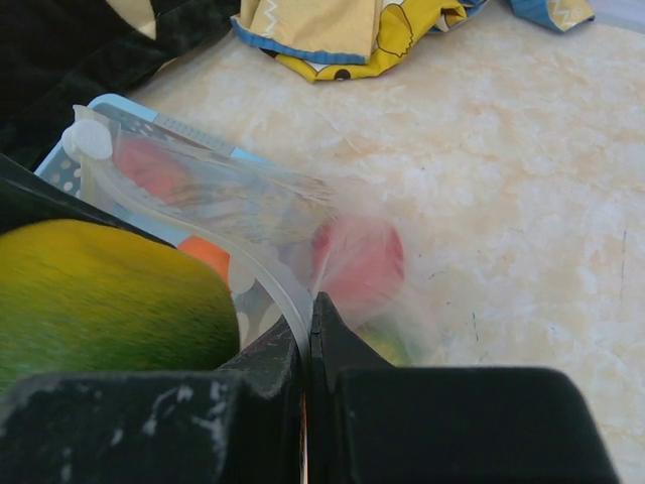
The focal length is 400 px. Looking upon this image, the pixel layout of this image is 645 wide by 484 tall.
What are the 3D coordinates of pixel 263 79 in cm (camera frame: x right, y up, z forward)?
(-6.6, 18.6, 44.0)

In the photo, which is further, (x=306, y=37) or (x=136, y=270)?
(x=306, y=37)

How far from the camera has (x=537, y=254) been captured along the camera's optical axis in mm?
356

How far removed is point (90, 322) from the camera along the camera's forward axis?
0.273ft

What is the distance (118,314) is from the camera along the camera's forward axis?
0.283ft

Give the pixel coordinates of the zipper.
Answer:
(276, 287)

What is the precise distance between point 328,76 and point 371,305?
0.251 meters

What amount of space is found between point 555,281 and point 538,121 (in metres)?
0.167

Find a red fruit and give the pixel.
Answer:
(359, 263)

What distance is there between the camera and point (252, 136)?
418 mm

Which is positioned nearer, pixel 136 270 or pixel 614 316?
pixel 136 270

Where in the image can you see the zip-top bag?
(242, 196)

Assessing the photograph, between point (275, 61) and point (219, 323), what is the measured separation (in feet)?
1.365

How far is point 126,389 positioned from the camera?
0.108 feet

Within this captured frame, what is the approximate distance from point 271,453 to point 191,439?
0.068ft

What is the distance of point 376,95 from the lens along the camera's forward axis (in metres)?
0.422

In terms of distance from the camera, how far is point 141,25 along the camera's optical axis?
15.45 inches

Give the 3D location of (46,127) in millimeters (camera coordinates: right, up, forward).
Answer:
(-271, 116, 383)

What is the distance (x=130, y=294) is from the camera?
0.089m

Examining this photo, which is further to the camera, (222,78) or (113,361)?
(222,78)
